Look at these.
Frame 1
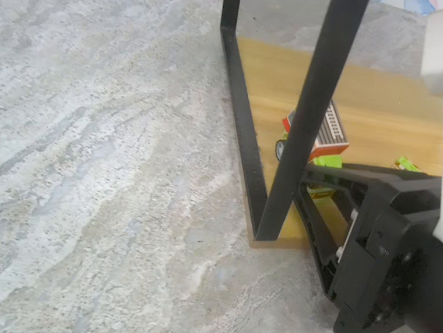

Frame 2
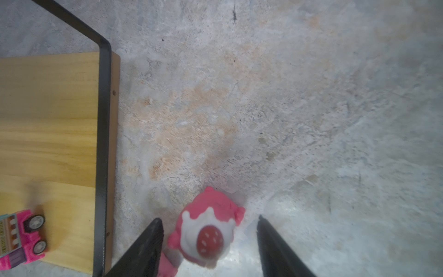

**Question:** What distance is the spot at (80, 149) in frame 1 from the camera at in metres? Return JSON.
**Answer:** {"answer_m": 0.268}

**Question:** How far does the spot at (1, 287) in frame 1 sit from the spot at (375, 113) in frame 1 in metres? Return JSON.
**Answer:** {"answer_m": 0.285}

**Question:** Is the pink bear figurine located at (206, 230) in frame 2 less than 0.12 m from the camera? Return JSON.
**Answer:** {"answer": true}

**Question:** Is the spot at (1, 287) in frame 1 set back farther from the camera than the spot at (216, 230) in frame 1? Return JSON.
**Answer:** {"answer": false}

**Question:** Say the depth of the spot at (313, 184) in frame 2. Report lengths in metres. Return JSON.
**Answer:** {"answer_m": 0.120}

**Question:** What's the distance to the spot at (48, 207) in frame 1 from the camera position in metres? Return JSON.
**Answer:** {"answer_m": 0.238}

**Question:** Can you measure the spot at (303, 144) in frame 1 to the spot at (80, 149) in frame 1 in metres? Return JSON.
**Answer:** {"answer_m": 0.150}

